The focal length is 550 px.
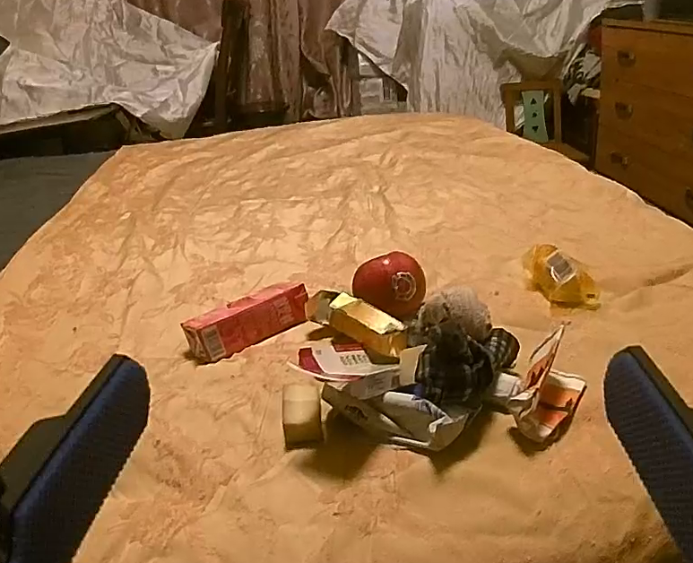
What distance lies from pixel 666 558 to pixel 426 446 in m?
0.190

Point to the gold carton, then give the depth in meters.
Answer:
[367,324], 0.473 meters

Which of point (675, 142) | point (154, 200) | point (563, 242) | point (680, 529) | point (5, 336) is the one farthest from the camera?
point (675, 142)

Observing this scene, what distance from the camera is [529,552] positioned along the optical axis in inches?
11.73

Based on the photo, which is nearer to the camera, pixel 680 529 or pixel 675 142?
pixel 680 529

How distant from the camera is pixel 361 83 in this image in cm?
235.8

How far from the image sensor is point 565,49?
1.943 metres

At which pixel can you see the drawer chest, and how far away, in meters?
(680,119), 1.372 meters

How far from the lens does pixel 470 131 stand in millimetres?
1299

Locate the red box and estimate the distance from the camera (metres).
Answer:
(246, 320), 0.519 metres

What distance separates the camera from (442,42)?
1.996 metres

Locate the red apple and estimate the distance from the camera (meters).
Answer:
(386, 284), 0.529 meters

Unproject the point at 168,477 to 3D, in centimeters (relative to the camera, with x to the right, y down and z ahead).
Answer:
(-13.0, 14.5, 37.1)

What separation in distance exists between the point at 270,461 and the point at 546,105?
2.100m

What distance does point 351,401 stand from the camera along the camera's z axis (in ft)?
1.321

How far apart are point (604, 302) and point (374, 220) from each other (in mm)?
387

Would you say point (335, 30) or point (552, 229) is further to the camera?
point (335, 30)

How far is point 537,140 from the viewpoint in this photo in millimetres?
2138

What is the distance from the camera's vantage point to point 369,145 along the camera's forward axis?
1.229 meters

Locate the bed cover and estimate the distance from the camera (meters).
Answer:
(338,521), 0.333 meters

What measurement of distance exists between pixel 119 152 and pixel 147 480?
1259mm

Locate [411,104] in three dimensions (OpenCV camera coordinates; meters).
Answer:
(0.256, -0.706, 2.111)
